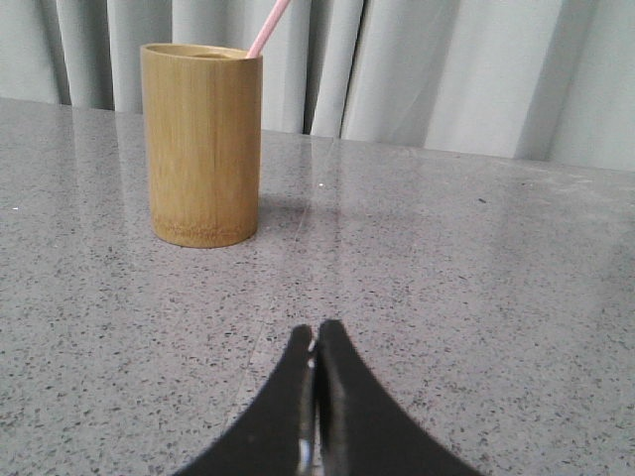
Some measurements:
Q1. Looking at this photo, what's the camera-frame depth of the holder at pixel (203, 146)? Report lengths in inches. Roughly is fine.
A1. 12 inches

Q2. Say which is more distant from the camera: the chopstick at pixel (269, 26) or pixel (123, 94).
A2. pixel (123, 94)

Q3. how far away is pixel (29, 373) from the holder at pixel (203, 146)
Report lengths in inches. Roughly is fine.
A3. 6 inches

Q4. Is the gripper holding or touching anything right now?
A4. No, nothing

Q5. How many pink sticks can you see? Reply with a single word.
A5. One

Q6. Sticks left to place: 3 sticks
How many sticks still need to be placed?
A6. 3 sticks

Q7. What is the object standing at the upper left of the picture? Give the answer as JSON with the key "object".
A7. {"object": "tan cylindrical cup"}

